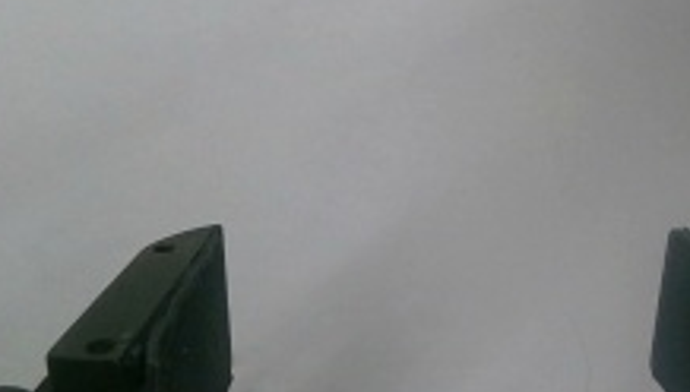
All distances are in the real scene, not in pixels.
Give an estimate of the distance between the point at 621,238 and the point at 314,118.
around 9.1 centimetres

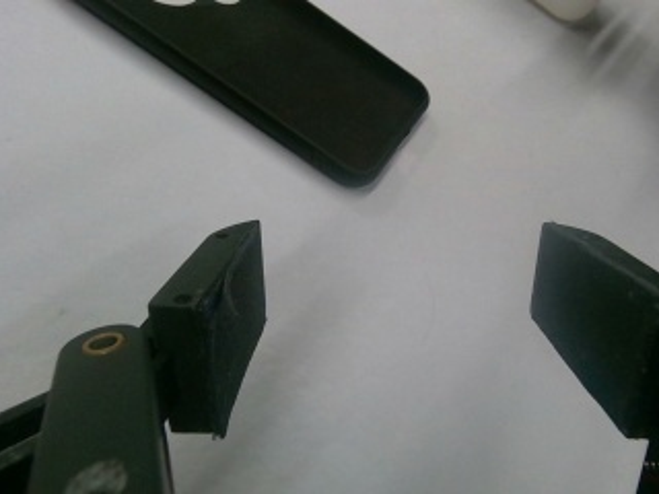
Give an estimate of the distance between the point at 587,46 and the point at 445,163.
around 19.1 centimetres

